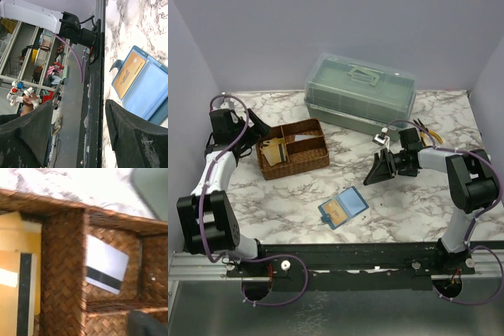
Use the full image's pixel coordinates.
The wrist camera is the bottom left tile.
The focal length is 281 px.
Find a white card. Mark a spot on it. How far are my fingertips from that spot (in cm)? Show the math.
Where the fingertips would meet: at (54, 317), depth ≈ 14.9 cm
White card: at (106, 273), depth ≈ 35.1 cm
Ahead = object depth - fingertip depth = 35.1 - 14.9 = 20.2 cm
Right of the fingertips ≈ 5.7 cm
Down from the fingertips ≈ -2.9 cm
Total distance = √(ahead² + right² + down²) = √(20.2² + 5.7² + (-2.9)²) = 21.2 cm
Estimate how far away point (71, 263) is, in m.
0.254
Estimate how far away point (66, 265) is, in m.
0.260
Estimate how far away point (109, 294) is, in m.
0.357
